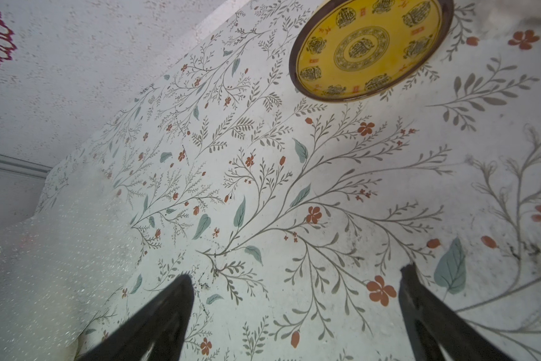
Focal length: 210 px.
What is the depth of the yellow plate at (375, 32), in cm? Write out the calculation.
Actual size ≈ 12.3 cm
Edge pixels: (294, 43), (441, 43)
Size in the image = 441 - 294 = 147 px
Depth = focal length × actual size / size in the image = 210 × 12.3 / 147 = 17.6 cm
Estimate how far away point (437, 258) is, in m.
0.148
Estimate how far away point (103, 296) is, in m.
0.317
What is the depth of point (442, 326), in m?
0.069
